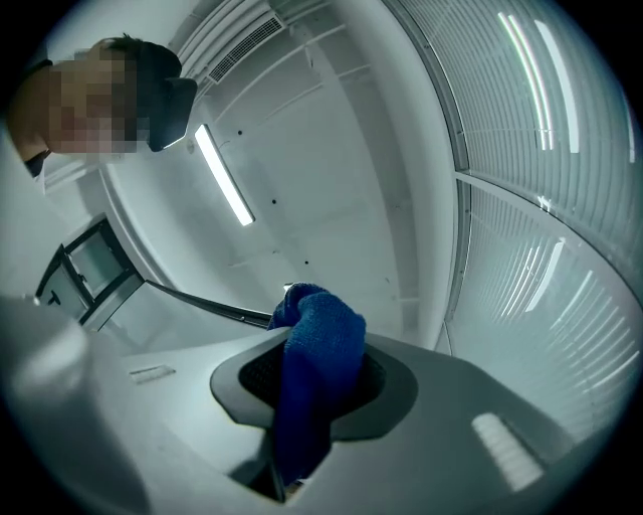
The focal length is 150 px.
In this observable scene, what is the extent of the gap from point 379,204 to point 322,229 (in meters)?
0.817

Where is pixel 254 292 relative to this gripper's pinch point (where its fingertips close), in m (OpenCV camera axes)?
(-1.578, 0.898, 3.384)

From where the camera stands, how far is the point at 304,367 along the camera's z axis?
69 mm

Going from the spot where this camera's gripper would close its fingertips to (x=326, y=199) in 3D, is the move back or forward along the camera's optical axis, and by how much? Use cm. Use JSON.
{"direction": "forward", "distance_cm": 171.5}

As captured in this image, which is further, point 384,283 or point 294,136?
point 384,283

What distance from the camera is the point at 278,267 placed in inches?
108.86

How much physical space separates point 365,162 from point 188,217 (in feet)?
10.457

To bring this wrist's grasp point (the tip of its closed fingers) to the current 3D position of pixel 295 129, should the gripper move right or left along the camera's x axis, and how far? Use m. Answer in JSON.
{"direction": "left", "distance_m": 0.261}

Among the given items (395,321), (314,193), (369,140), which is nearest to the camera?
(369,140)

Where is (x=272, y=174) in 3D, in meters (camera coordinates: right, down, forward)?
(-0.610, -1.026, 1.808)

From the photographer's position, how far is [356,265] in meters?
2.234

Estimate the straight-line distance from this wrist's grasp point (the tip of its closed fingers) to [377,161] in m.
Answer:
1.804

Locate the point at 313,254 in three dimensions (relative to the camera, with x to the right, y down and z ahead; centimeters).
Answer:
(-8.9, 2.7, 236.2)

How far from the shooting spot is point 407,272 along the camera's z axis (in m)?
2.016

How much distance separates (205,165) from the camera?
1805mm

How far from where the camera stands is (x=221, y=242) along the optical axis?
2.736 metres

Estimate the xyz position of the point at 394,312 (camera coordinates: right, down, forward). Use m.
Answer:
(1.357, 1.073, 2.500)

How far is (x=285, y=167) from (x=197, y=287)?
299.6 centimetres

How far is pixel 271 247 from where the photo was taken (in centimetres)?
252.6

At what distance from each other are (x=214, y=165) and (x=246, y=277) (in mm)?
2542

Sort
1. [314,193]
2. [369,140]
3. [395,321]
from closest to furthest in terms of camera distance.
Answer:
[369,140], [314,193], [395,321]

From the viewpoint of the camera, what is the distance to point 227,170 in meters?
1.310

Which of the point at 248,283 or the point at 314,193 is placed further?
the point at 248,283

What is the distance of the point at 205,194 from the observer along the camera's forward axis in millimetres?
2142

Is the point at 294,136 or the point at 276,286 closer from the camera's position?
the point at 294,136

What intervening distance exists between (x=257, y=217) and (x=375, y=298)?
2.349 meters

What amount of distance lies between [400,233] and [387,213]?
12.47 inches
